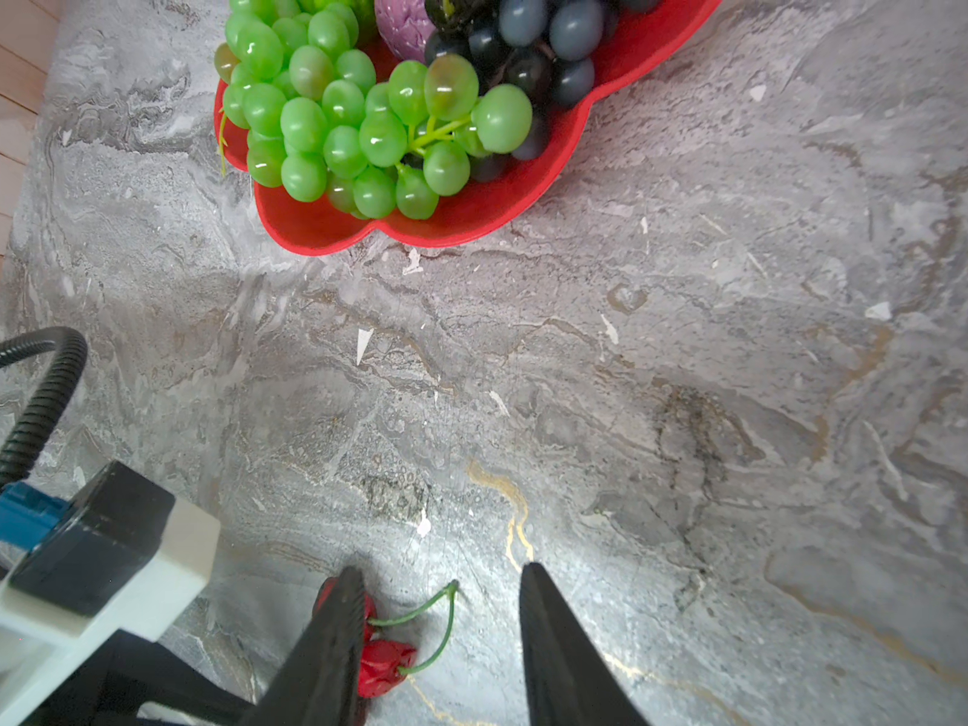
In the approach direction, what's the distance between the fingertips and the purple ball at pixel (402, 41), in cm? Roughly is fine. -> 16 centimetres
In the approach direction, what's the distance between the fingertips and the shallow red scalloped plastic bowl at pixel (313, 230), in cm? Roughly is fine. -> 13 centimetres
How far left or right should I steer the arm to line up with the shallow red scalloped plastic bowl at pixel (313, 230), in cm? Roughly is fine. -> left: 5 centimetres
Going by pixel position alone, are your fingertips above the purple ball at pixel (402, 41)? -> no
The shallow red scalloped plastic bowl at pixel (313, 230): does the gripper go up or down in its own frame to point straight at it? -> up
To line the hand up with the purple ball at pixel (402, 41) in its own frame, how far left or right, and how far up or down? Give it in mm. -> left: 13 millimetres, then up: 124 millimetres
